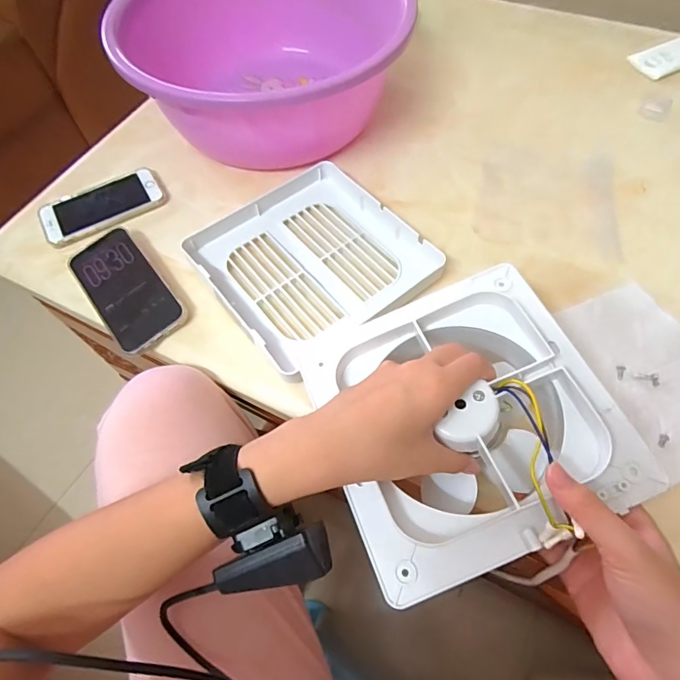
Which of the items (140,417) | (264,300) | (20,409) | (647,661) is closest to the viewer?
(647,661)

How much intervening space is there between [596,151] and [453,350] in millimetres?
403

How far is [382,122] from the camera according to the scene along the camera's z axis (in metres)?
0.598

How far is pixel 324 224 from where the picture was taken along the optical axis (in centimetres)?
49.8

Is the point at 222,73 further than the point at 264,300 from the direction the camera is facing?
Yes

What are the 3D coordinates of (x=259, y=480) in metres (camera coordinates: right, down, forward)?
(-0.046, 0.081, 0.256)

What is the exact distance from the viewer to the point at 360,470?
264 mm

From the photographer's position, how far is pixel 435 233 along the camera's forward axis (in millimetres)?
495

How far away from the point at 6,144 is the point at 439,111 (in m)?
1.010

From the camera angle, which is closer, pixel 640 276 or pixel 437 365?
pixel 437 365

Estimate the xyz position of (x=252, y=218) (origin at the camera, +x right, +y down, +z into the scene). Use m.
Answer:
(-0.097, -0.136, 0.497)

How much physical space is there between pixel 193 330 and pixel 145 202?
19.0 centimetres

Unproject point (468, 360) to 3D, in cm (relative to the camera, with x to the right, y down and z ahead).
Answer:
(8.7, 1.4, 30.0)

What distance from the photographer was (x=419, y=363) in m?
0.295

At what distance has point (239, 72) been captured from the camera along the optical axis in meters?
0.621

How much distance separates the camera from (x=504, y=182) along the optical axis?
0.524m

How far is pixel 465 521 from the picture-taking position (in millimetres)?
290

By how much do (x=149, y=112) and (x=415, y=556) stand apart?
648 mm

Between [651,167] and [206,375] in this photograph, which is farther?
[651,167]

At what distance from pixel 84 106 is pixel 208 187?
83.8cm

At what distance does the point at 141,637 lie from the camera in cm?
36.7

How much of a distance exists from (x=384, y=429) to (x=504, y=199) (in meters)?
0.365

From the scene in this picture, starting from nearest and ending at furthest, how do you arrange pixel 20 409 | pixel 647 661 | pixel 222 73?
pixel 647 661 → pixel 222 73 → pixel 20 409
